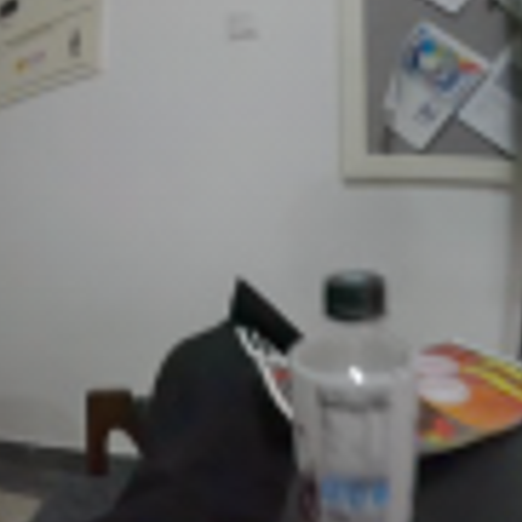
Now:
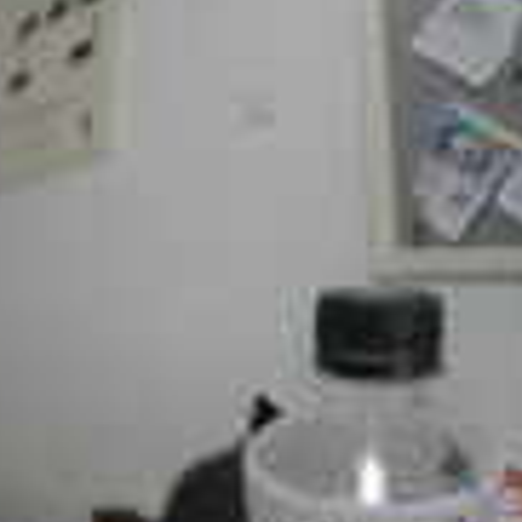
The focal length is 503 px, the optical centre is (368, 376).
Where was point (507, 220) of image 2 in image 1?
[471, 134]
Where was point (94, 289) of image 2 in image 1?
[82, 195]
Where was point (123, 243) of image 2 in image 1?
[110, 152]
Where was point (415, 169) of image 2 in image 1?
[386, 83]
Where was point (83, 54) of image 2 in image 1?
out of view
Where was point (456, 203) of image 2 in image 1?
[422, 115]
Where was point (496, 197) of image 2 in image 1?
[461, 111]
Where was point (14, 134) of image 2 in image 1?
[3, 58]
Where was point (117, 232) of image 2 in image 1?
[104, 141]
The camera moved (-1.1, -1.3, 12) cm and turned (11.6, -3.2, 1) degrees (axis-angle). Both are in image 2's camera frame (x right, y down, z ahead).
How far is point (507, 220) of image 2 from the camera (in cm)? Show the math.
Same point in image 1: (471, 134)
Lens distortion: too large to triangulate
Depth ≈ 108.9 cm
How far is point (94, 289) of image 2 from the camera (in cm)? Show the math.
Same point in image 1: (82, 195)
Lens distortion: too large to triangulate
Depth ≈ 125.1 cm
